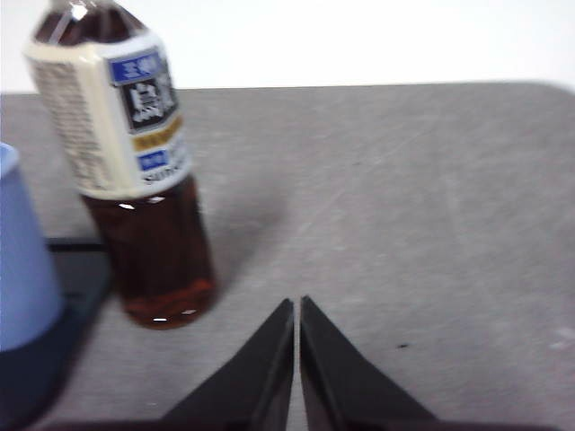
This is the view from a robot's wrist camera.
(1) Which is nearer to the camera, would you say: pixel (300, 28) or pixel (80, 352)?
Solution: pixel (80, 352)
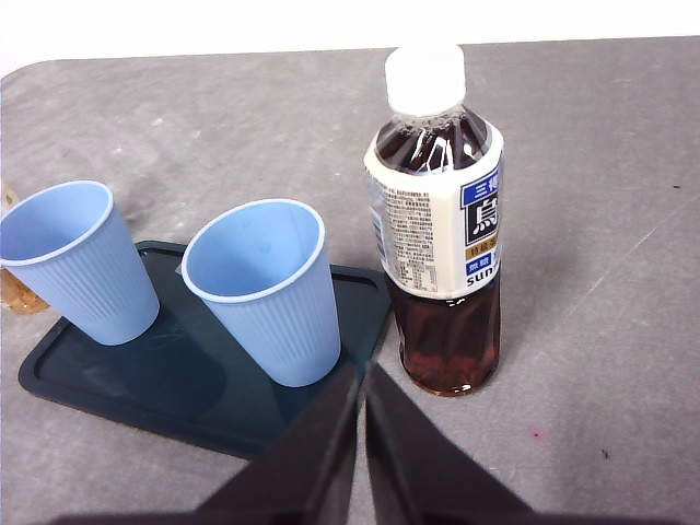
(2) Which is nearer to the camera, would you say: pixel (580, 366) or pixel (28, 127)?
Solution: pixel (580, 366)
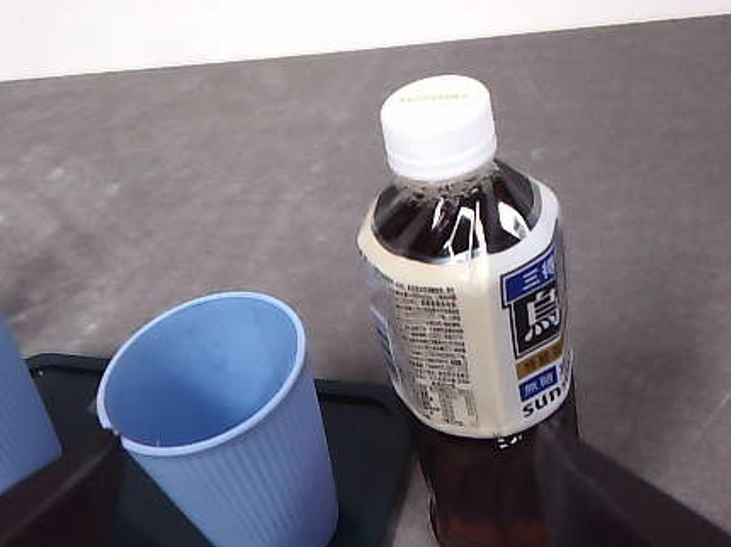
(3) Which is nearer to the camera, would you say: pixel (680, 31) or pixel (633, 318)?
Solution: pixel (633, 318)
